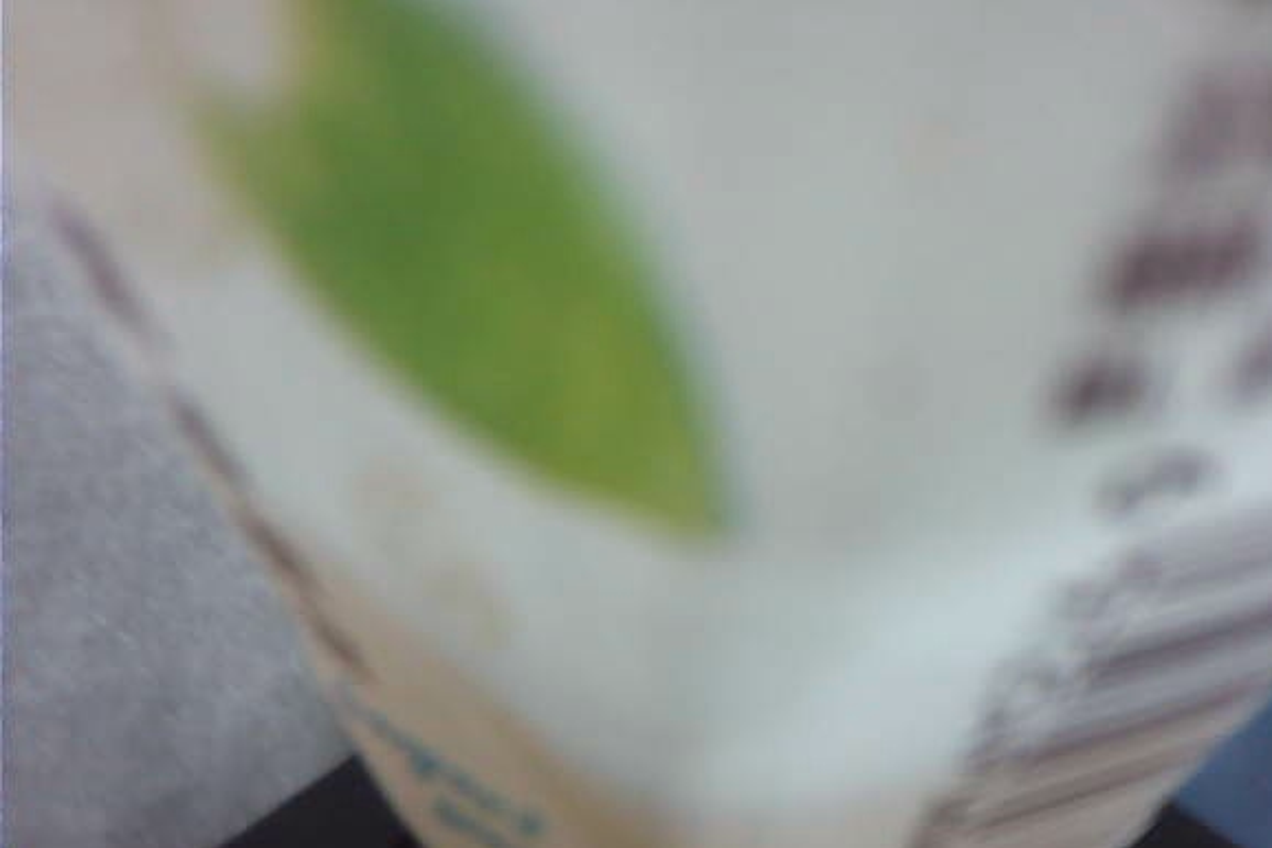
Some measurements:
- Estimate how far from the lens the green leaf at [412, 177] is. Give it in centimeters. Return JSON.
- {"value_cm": 3.9}
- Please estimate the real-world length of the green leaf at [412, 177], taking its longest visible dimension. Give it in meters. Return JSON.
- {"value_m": 0.025}
